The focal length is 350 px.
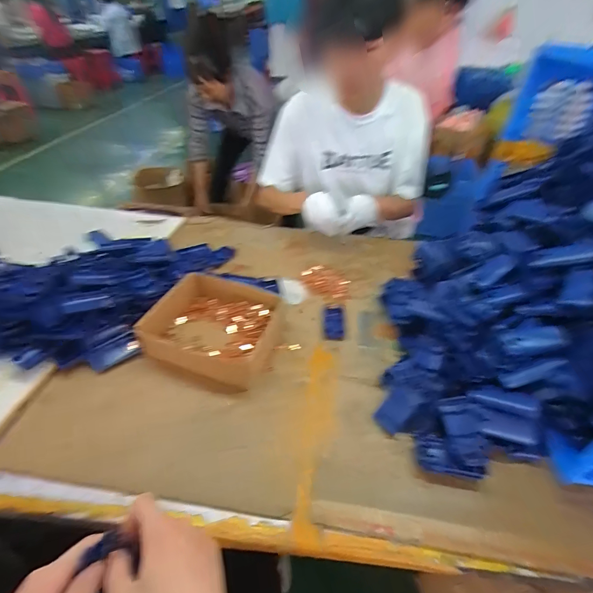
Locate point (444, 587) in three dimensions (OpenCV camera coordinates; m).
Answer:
(0.323, 0.637, 0.748)

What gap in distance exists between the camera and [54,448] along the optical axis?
0.508 m

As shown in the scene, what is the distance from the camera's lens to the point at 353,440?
0.530 meters

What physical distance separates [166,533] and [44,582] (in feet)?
0.334

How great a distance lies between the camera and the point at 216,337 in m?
0.671

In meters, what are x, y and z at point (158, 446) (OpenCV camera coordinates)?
(-0.205, 0.222, 0.515)

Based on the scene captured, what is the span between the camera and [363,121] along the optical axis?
2.999ft

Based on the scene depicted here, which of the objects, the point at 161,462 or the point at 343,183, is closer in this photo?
the point at 161,462

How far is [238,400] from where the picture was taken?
57.8 centimetres

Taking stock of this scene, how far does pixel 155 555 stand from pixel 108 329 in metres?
0.423

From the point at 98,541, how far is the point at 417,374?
1.498 ft

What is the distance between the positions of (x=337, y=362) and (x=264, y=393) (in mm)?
147

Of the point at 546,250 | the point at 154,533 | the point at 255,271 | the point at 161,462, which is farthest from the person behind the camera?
the point at 255,271

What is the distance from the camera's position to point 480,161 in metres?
1.388

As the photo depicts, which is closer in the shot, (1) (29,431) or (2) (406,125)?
(1) (29,431)

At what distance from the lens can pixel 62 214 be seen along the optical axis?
3.064ft

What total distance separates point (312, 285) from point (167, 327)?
32.7 centimetres

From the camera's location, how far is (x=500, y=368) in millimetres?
529

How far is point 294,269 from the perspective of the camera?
0.901 meters

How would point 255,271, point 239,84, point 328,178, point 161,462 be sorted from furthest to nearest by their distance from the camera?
point 239,84
point 328,178
point 255,271
point 161,462

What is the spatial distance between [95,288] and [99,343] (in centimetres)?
11.4

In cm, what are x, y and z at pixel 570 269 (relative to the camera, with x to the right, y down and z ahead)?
(45.1, -4.5, 56.7)
